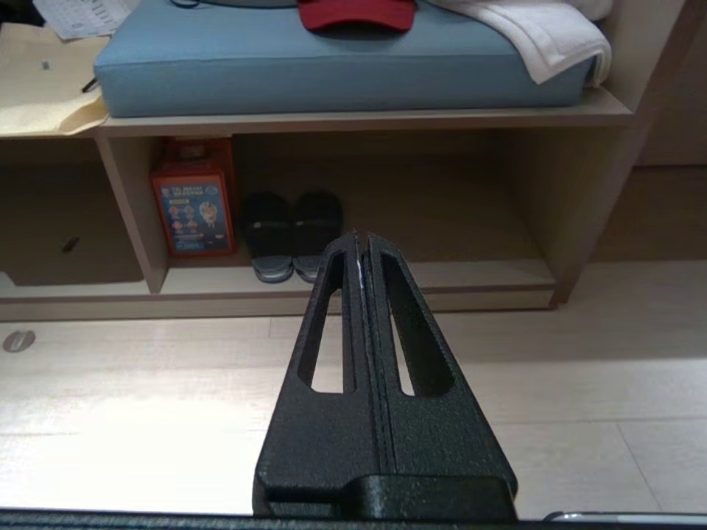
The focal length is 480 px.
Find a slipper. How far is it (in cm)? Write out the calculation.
Location: (266, 216)
Edges: (243, 239), (292, 237)
Size in pixels = sqrt((292 - 243)^2 + (239 - 237)^2) = 49 px
Real size: about 10.3 cm
Distance from the camera = focal length * real size / size in pixels = 480 * 10.3 / 49 = 100.9 cm
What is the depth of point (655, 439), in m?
0.784
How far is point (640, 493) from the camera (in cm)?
72.2
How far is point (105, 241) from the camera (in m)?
1.050
